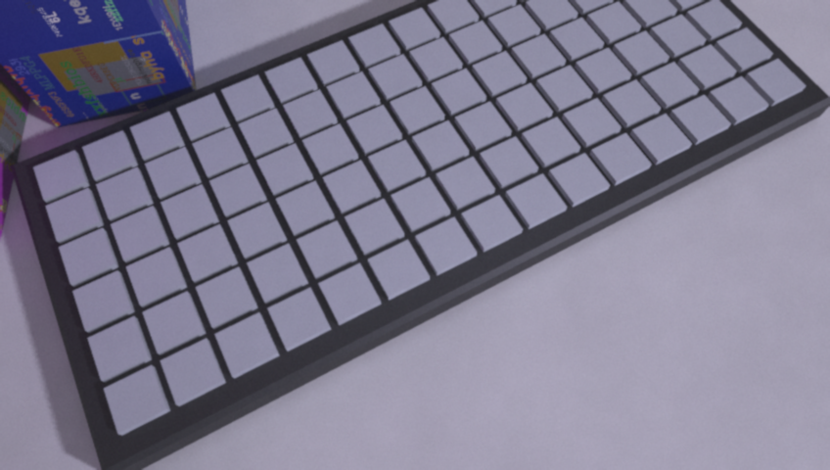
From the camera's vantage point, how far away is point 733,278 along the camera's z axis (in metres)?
0.236

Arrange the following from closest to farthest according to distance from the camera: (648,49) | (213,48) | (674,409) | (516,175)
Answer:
1. (674,409)
2. (516,175)
3. (648,49)
4. (213,48)

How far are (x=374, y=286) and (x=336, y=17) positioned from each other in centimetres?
14.2

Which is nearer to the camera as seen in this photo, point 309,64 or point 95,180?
point 95,180

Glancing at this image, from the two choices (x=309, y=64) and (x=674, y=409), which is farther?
(x=309, y=64)

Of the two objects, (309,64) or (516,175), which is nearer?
(516,175)

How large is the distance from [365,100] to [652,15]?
0.421 ft

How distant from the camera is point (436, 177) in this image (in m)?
0.240

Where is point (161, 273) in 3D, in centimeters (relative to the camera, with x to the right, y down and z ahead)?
(-8.9, 1.4, 22.2)

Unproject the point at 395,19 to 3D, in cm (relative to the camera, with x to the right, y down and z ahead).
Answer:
(-0.8, -9.2, 27.1)

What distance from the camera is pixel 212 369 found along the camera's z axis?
20.7cm

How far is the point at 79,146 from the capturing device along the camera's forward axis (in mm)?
249

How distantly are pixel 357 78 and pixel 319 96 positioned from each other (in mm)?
17

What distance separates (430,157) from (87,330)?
0.134 meters

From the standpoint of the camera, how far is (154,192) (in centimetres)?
24.0

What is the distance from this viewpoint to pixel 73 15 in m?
0.222

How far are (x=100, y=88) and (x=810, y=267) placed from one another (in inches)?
11.19

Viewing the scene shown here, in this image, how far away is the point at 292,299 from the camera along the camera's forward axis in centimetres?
21.7

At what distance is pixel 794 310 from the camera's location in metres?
0.230

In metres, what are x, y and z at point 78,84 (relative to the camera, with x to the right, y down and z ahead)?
(-0.133, -0.059, 0.251)

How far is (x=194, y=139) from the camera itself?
24.8cm

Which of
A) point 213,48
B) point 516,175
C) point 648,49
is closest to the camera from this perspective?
point 516,175

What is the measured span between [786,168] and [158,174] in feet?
0.811
